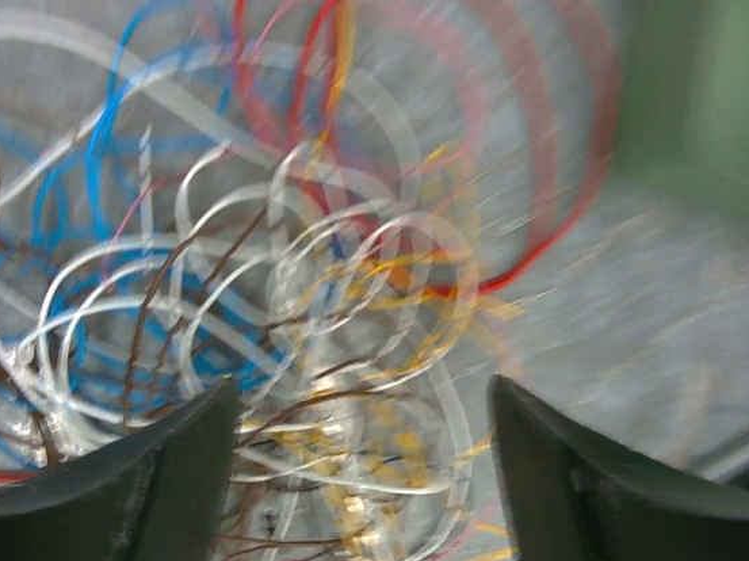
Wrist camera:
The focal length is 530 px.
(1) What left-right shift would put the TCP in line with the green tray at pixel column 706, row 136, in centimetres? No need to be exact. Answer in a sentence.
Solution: Measured left/right from the fingertips, the green tray at pixel column 706, row 136 sits 16 cm right.
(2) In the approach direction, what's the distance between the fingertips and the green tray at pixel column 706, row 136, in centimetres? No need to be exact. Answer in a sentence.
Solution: The approach depth from the fingertips to the green tray at pixel column 706, row 136 is about 14 cm.
